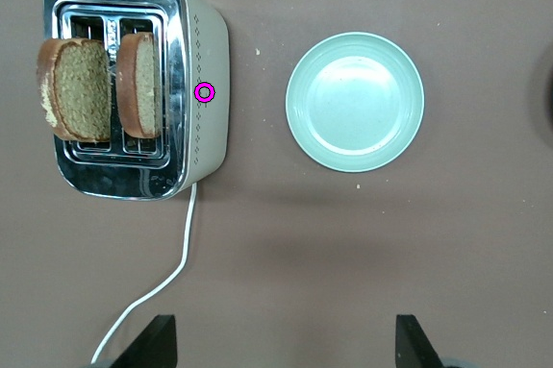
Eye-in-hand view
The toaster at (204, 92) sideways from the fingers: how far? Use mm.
left 116 mm
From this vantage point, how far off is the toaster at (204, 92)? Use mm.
approx. 441 mm
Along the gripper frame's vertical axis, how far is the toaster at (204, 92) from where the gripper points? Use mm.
up 144 mm
